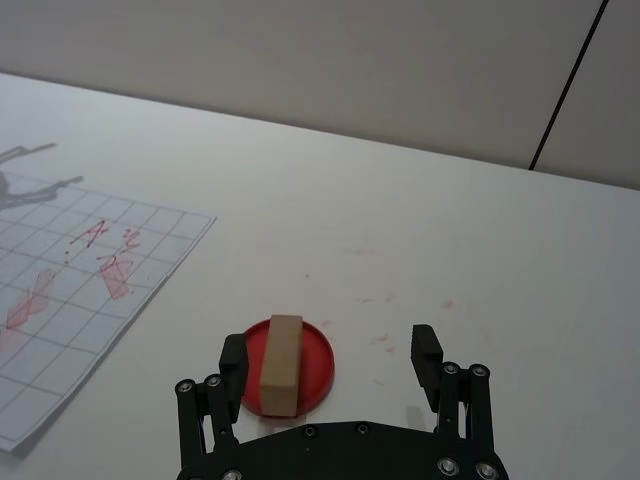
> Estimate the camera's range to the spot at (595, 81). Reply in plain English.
Seen from the camera, the spot at (595, 81) lies at a depth of 368 millimeters.
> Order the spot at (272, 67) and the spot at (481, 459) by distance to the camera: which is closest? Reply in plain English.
In the depth comparison of the spot at (272, 67) and the spot at (481, 459), the closer one is the spot at (481, 459).
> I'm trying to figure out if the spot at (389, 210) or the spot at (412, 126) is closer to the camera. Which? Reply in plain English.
From the camera's viewpoint, the closer of the spot at (389, 210) and the spot at (412, 126) is the spot at (389, 210).
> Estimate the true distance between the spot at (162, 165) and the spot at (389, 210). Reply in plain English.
Taking depth into account, the spot at (162, 165) and the spot at (389, 210) are 239 millimeters apart.
